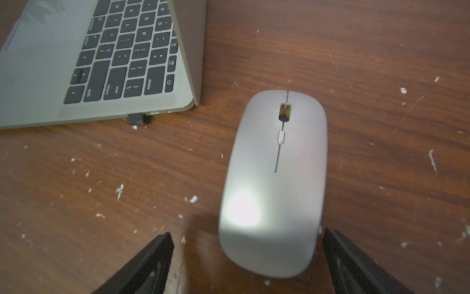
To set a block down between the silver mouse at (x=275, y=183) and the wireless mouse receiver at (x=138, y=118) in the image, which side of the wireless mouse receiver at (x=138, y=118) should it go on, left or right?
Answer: right
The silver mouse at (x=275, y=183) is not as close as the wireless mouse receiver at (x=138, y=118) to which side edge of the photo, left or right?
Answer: left
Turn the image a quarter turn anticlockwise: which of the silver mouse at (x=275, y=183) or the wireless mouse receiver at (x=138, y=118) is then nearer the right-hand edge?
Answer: the silver mouse
